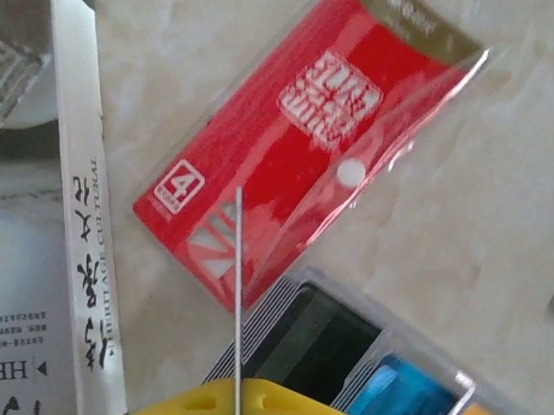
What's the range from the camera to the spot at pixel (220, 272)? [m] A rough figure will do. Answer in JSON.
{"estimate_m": 0.22}
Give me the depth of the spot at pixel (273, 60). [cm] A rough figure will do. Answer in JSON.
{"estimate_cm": 23}
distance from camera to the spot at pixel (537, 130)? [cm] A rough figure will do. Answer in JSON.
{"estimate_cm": 21}
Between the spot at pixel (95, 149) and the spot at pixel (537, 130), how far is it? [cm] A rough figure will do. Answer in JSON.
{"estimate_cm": 20}
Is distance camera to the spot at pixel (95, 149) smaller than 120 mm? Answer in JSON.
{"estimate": false}
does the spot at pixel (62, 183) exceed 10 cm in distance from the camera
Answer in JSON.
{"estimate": true}
